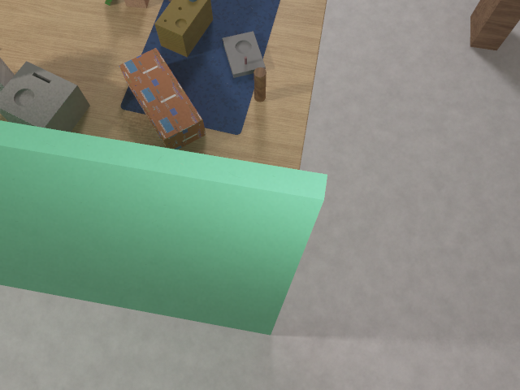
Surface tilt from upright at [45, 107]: 90°
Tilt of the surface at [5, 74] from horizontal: 90°
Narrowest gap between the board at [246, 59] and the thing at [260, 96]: 4.8cm
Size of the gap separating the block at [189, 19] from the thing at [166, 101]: 4.3cm
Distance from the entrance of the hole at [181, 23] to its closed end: 0.4cm
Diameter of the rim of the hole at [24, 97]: 3.8cm
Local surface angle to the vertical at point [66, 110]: 0°
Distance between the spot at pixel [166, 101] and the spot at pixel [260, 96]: 18.5cm
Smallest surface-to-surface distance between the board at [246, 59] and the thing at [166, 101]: 11.4cm
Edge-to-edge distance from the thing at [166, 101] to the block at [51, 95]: 8.7cm
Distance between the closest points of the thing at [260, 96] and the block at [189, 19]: 17.2cm
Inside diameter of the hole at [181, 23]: 2.3cm
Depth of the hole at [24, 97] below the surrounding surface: 0.6cm
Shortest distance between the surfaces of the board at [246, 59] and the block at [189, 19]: 4.7cm
